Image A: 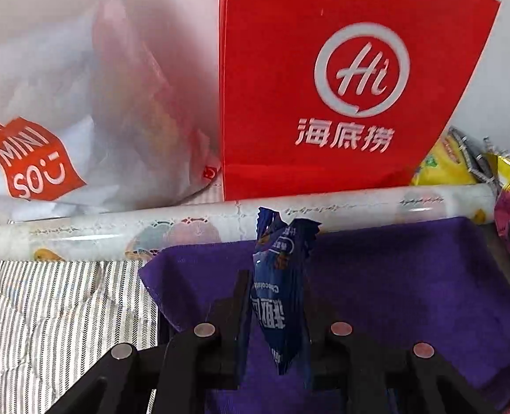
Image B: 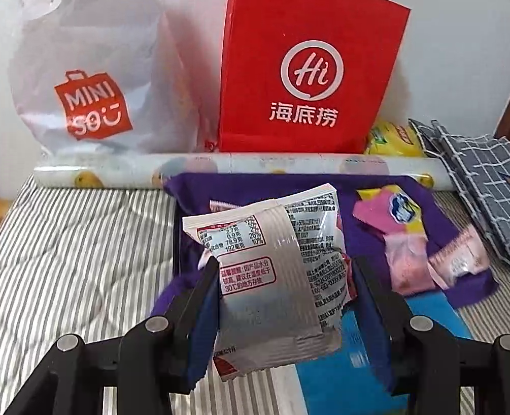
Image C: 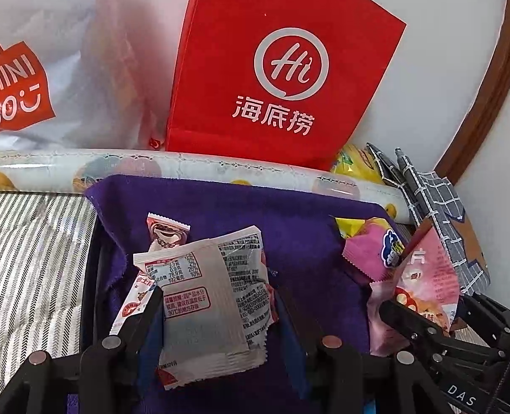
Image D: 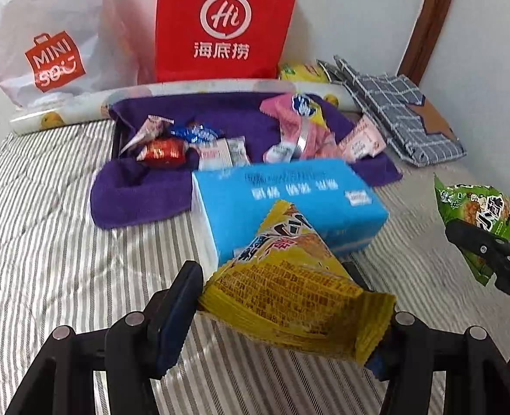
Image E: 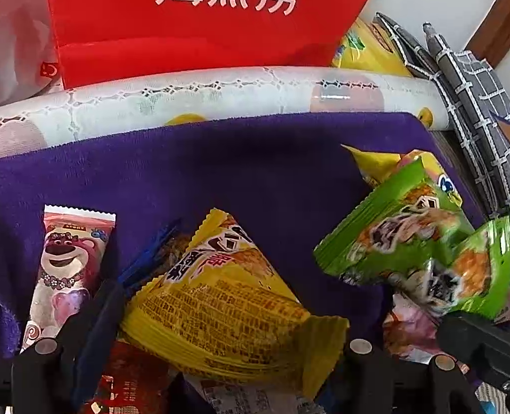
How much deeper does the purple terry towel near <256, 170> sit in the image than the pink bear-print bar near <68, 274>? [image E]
78 mm
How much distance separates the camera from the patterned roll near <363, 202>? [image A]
236 mm
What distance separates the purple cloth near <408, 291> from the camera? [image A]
215 mm
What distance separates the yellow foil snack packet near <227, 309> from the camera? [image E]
88 mm
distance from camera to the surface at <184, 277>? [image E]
95 mm
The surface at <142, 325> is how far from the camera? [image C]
77 mm
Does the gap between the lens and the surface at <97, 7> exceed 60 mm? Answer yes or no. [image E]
yes
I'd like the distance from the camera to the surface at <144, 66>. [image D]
429 mm
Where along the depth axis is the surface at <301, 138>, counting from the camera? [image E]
193 mm
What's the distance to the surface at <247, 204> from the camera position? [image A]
226 mm
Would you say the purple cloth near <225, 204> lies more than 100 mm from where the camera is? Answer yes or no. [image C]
yes
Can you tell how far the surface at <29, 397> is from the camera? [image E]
46 mm
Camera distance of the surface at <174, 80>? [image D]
409 mm
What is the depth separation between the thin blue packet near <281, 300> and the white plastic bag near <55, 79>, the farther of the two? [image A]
30 mm
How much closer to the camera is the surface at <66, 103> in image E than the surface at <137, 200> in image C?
73 mm
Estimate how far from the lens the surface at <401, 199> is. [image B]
325 mm
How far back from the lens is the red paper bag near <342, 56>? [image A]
174 mm
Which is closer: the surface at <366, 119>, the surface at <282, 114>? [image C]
the surface at <282, 114>
